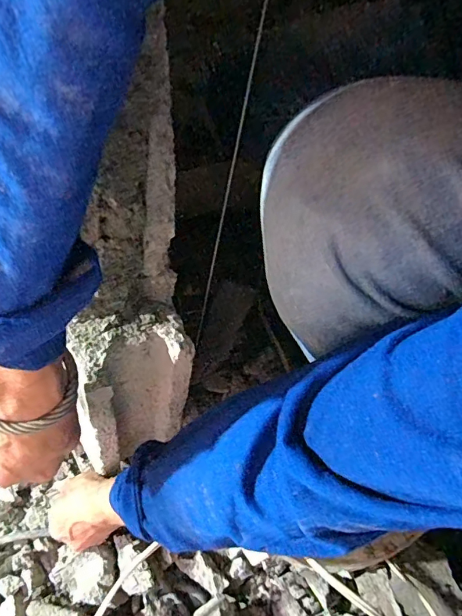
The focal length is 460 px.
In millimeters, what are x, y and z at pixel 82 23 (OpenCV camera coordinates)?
(-34, -61, 113)

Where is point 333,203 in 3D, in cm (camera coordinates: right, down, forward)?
(4.4, -4.4, 23.4)

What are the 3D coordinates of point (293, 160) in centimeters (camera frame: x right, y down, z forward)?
(2.8, -6.8, 25.3)

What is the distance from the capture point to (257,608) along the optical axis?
1.534 feet

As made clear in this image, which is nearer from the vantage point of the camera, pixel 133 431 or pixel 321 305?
pixel 321 305

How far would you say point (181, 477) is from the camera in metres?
0.292

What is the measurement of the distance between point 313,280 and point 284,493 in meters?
0.111

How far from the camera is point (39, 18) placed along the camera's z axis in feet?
0.360

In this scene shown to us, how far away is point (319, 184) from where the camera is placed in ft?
0.783

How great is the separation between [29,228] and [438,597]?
515 mm

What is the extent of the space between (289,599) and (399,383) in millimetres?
403

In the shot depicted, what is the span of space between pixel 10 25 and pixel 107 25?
22 millimetres

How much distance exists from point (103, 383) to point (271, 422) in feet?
0.462

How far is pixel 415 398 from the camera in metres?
0.194

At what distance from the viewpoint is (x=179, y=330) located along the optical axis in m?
0.356

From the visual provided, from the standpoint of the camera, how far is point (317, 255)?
24.1 centimetres

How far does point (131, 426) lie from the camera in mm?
439

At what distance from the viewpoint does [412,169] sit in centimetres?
23.2

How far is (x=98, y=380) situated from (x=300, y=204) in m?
0.184
